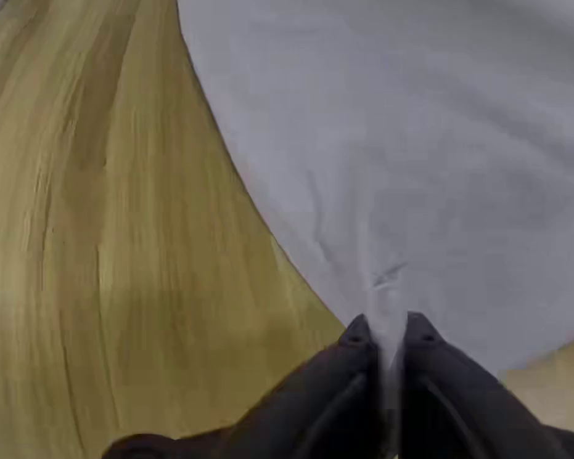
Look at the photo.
**What's the 3D distance point 174,190 to point 275,200?**
49mm

**What's the 3D distance point 190,398 to point 455,268?**
111mm

**What's the 3D distance point 241,0 to point 415,259?**
221mm

**Could you estimate how far point 275,200 is from the camera?**
151mm

**Which is the far one, point 241,0 or point 224,341?**
Point 241,0

**Determine the additional camera distance of point 174,190 over point 190,398.**
43mm

